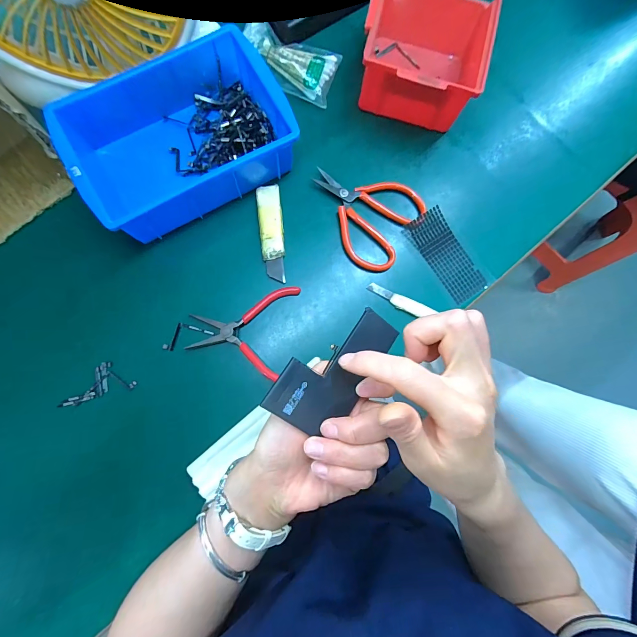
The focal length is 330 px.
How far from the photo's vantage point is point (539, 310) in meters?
1.252

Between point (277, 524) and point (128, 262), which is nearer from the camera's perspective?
point (277, 524)

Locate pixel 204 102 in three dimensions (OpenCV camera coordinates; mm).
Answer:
(-126, -238, 361)

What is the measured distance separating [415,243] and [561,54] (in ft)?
1.702

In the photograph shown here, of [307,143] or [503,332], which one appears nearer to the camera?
[307,143]

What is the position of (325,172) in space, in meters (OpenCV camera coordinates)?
(0.008, -0.162, 0.364)

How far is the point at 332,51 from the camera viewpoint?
1.254ft

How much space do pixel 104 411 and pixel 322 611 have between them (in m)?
0.277

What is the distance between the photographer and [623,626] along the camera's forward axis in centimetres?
24.0

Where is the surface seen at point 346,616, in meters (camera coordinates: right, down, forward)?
(0.018, 0.187, 0.206)

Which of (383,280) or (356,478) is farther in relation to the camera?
(383,280)

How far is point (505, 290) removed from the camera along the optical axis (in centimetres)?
125.3

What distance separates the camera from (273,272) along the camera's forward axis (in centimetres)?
34.6

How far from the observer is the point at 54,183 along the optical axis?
34.3cm

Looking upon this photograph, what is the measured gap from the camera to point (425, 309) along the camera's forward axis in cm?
34.2

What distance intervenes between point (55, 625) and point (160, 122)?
51.8cm

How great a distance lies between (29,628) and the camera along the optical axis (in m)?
0.316

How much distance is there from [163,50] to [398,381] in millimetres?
373

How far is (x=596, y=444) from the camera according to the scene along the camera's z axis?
0.436m

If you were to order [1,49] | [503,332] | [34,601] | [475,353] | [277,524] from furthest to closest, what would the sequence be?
[503,332]
[34,601]
[1,49]
[277,524]
[475,353]

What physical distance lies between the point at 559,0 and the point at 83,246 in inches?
30.52

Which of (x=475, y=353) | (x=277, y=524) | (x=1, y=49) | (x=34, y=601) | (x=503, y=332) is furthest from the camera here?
(x=503, y=332)

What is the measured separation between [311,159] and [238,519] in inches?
13.98
